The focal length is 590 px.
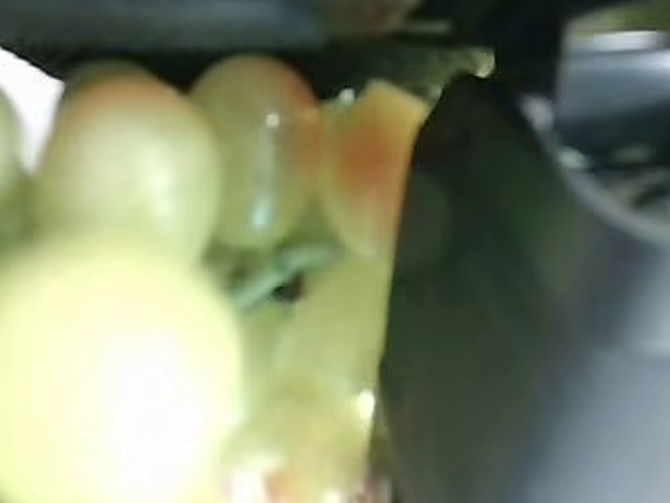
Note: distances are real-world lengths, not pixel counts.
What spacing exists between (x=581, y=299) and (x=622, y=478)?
0.020m

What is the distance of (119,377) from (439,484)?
3.7cm

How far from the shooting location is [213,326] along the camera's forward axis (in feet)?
0.216

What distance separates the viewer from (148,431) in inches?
2.62

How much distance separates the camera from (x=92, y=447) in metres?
0.066

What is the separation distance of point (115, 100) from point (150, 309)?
0.89 inches

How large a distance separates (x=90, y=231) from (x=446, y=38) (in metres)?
0.043

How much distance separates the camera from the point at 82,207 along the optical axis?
6.0 centimetres

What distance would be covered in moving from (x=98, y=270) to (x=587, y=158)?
49 mm

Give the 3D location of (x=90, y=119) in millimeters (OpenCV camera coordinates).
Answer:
(-26, -14, 59)

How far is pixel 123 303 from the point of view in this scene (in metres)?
0.063

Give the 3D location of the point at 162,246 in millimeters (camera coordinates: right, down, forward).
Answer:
(-19, -1, 63)

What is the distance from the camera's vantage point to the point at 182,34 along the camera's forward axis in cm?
6.2

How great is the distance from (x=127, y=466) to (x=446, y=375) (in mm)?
39

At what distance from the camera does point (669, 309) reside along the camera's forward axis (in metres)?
0.049

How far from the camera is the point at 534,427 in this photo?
0.181 ft

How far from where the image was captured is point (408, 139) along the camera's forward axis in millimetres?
73

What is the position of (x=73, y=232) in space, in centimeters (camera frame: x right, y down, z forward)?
(-2.8, -0.2, 5.9)
